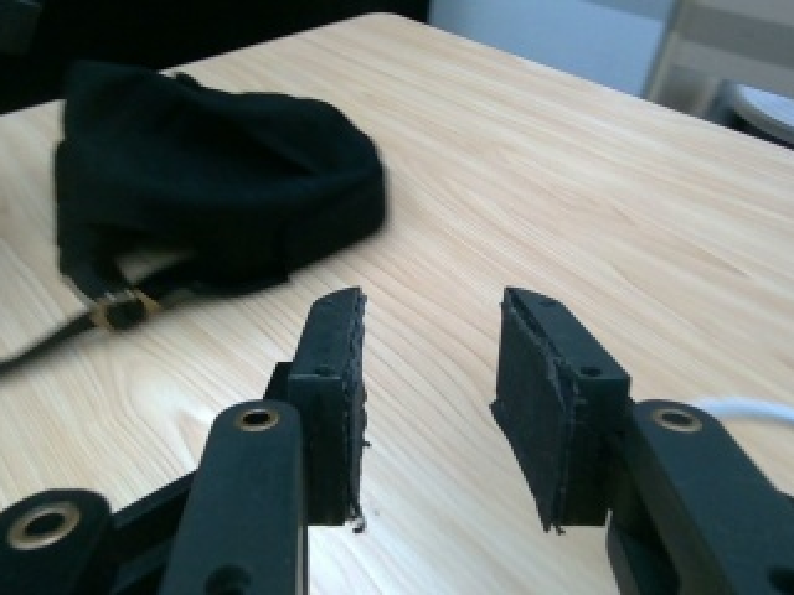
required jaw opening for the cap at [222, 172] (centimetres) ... 10.7
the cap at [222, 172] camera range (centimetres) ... 27.4
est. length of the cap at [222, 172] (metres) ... 0.173
